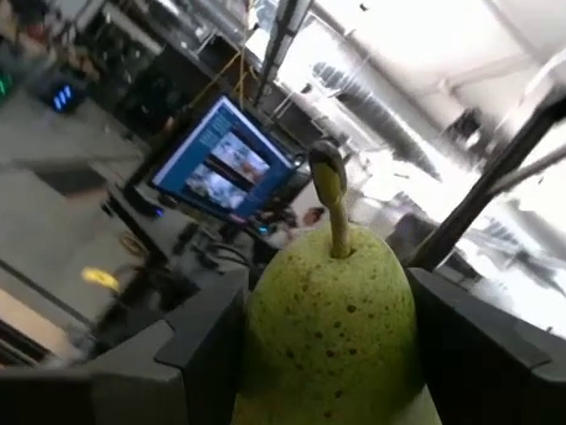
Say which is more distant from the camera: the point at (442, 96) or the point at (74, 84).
Of the point at (442, 96) and the point at (74, 84), the more distant from the viewpoint is the point at (74, 84).
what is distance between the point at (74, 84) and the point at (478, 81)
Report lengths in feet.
From the point at (74, 84) to the point at (478, 81) it is 15.8 ft.
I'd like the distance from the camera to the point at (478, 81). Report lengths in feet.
Along the camera's viewing axis, the point at (478, 81) is 10.7 ft out.
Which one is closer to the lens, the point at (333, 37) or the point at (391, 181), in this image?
Comparing the point at (333, 37) and the point at (391, 181), the smaller distance from the camera belongs to the point at (333, 37).
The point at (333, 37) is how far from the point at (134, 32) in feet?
The Euclidean distance from the point at (134, 32) to the point at (333, 37) measures 9.3 ft.
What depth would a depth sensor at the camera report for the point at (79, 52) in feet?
In this image, the depth of the point at (79, 52) is roughly 16.8 ft.
